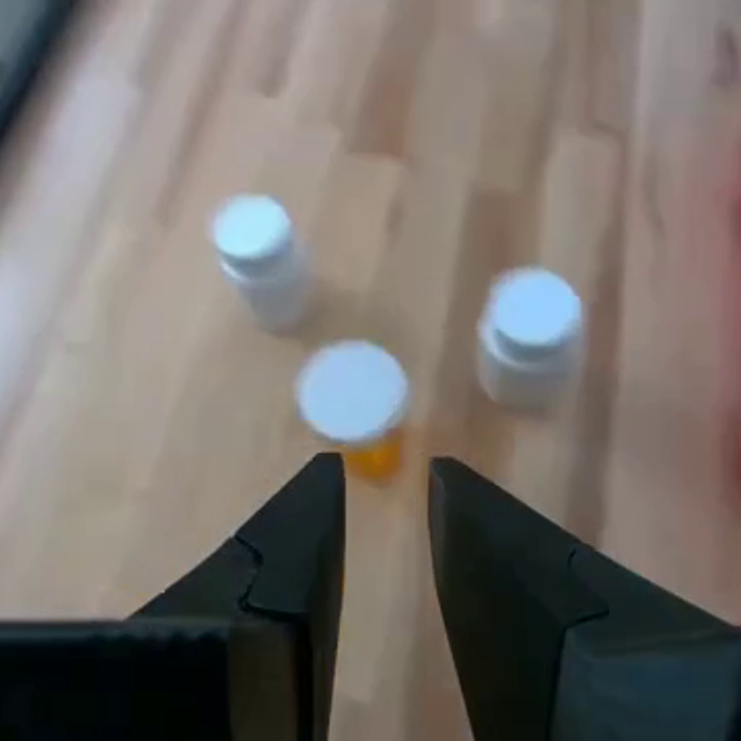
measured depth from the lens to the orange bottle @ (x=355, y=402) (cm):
27.2
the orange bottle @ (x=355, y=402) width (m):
0.044
